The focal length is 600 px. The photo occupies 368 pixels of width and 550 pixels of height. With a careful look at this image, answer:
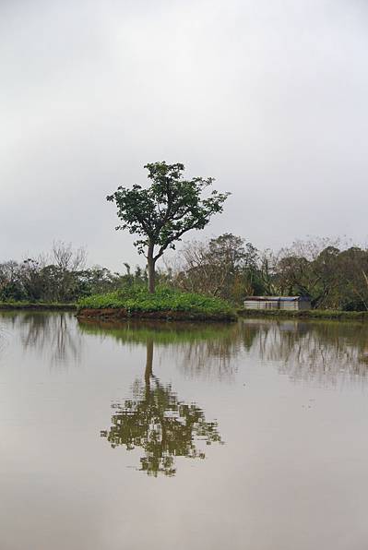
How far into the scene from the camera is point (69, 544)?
9.80ft

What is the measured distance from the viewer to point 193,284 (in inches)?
1400

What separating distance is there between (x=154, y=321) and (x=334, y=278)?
1347 cm

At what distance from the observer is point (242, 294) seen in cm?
3431

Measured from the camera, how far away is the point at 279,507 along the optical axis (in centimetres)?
355

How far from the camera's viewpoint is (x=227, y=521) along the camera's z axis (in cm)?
330

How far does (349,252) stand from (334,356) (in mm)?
23258

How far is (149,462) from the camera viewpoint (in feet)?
14.1

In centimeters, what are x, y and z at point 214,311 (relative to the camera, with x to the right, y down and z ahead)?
(114, 136, 2247)

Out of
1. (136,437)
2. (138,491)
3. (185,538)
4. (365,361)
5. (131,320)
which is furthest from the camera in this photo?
(131,320)

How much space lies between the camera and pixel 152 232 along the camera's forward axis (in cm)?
2486

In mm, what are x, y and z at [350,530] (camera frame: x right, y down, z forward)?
(907, 1386, 3264)

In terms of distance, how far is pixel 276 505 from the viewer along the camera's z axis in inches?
141

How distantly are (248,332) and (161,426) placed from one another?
502 inches

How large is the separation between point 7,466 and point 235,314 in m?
19.6

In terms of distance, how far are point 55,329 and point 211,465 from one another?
47.3 ft

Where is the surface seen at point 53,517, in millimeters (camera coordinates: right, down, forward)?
(-718, 1327, 3291)

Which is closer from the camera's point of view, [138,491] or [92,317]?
[138,491]

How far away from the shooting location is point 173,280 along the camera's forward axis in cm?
3666

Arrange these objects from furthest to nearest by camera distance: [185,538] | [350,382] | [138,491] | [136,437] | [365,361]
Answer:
[365,361] → [350,382] → [136,437] → [138,491] → [185,538]

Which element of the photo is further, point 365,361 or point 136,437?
point 365,361

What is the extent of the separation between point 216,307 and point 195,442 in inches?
700

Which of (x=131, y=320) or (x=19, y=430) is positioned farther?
(x=131, y=320)
